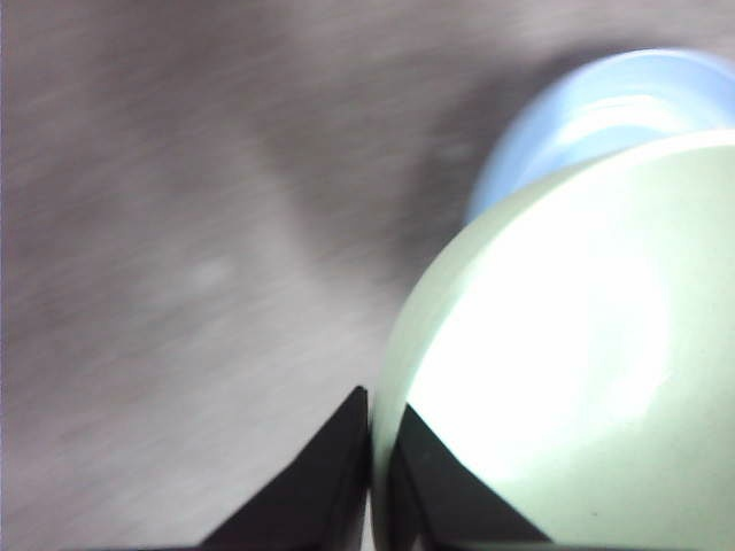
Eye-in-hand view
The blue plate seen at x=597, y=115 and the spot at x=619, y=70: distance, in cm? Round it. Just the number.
2
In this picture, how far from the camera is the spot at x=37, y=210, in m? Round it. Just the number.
0.22
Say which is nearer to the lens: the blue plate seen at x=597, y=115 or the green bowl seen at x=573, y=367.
green bowl
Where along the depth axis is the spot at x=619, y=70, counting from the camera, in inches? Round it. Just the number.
10
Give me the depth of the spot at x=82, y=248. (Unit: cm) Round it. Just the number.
22
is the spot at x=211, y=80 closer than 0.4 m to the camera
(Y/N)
Y
